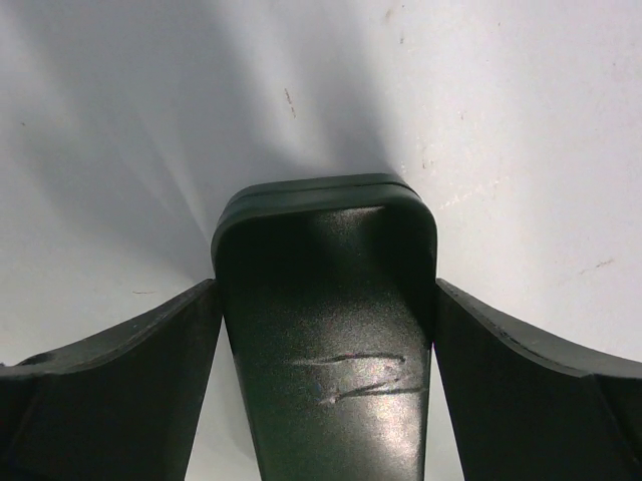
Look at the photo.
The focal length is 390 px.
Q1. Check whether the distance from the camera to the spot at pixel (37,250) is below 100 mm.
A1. no

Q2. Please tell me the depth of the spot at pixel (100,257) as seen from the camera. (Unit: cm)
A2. 14.2 cm

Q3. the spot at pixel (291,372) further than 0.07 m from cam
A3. yes

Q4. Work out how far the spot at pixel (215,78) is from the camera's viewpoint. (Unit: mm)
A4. 121 mm

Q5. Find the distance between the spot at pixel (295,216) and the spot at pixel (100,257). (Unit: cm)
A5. 7.9 cm

